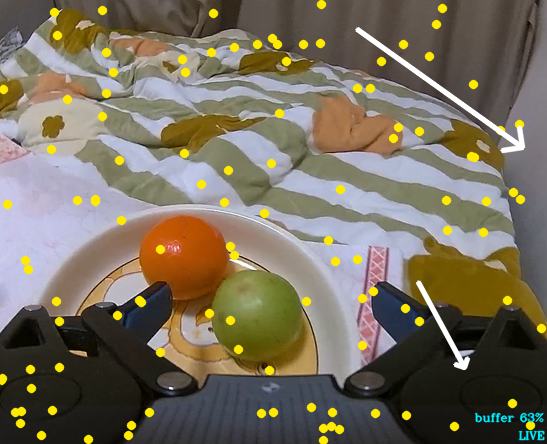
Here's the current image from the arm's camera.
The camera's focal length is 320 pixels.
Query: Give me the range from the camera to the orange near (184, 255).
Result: I'd estimate 19.2 centimeters.
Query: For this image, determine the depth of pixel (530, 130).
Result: Looks like 73.1 centimeters.
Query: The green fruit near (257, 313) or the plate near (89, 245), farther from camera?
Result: The plate is further.
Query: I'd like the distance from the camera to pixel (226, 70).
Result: Maybe 93.2 centimeters.
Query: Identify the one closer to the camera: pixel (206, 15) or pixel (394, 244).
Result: That would be pixel (394, 244).
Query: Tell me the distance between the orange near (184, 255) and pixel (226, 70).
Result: About 89.0 centimeters.
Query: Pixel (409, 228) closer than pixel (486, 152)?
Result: Yes.
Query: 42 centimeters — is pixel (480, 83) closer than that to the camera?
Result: No.
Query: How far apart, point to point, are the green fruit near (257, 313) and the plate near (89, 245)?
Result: Close to 12.8 centimeters.
